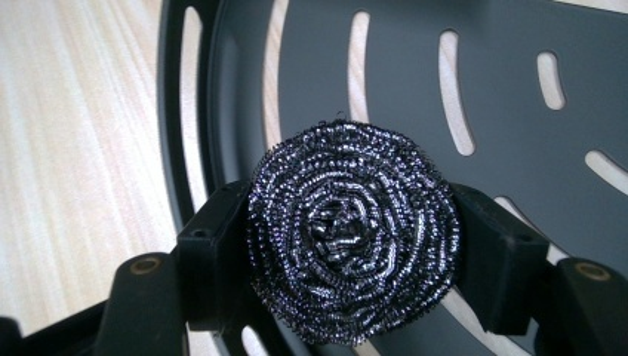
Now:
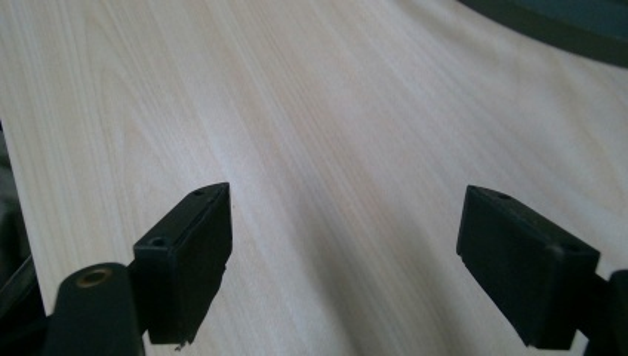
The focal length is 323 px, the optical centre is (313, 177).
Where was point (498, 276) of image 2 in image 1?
on the gripper
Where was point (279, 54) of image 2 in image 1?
out of view
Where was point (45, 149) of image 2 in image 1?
out of view
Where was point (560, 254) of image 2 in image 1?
on the gripper
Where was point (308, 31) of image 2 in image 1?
out of view
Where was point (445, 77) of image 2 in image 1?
out of view
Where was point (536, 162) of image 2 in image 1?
out of view
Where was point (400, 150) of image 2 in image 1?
out of view
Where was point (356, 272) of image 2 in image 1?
out of view
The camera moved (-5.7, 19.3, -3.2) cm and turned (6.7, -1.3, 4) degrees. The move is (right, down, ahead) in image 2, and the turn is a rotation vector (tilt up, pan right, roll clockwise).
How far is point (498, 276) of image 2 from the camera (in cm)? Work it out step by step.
Match in image 1: it moves with the camera, so can't triangulate
Depth by eye ~ 7.9 cm
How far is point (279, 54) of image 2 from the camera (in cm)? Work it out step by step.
Match in image 1: out of view, so can't triangulate
Depth by eye ~ 16.2 cm
